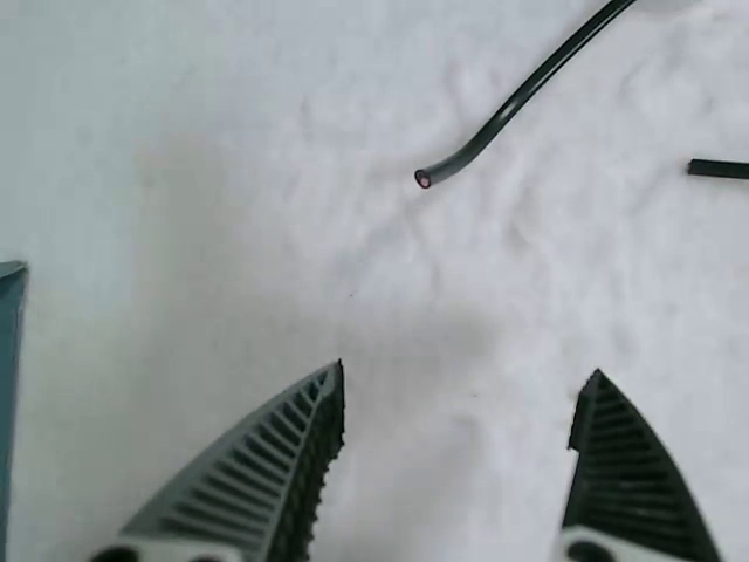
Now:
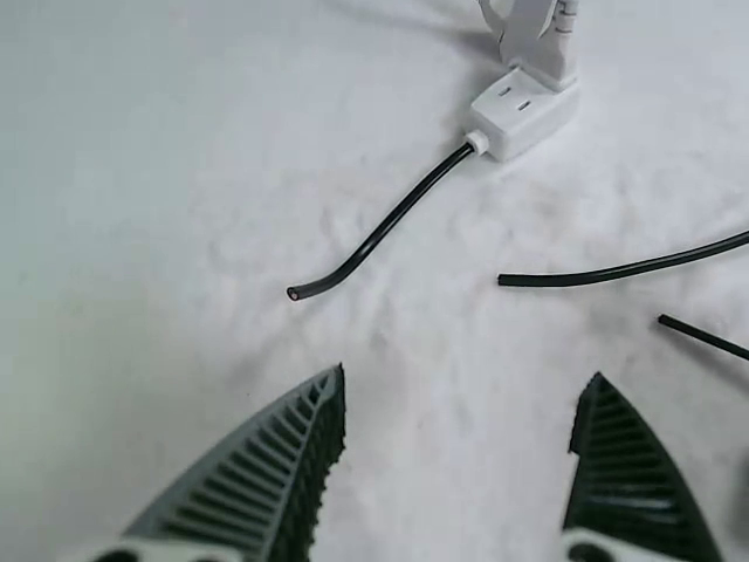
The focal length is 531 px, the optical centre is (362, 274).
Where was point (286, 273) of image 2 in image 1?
[394, 148]
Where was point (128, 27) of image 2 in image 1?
out of view
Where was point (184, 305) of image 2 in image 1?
[269, 183]
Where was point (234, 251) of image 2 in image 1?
[329, 115]
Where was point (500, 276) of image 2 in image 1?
[692, 162]
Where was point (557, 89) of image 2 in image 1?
out of view
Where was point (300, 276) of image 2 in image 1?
[412, 154]
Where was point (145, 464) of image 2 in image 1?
[233, 368]
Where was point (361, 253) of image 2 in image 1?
[496, 123]
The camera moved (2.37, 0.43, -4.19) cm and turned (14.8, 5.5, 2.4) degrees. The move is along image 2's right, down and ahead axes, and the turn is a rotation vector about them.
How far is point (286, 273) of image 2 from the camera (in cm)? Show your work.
Match in image 1: (394, 148)
Lens distortion: small
Corrected for the turn = (394, 148) rotated by (-14.8, -5.5, -2.4) degrees = (340, 287)
Disparity in x = 340 - 286 = 54 px
Pixels from centre = 340 - 362 = -22 px
Depth = (focal length * move right - pixels from centre * move ahead) / disparity = (531 * 2.37 - (-22) * (-4.19)) / 54 = (1258.47 - 92.18) / 54 = 1166.29 / 54 = 21.6 cm
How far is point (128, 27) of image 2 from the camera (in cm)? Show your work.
Match in image 1: out of view, so can't triangulate
Depth ~ 27.3 cm
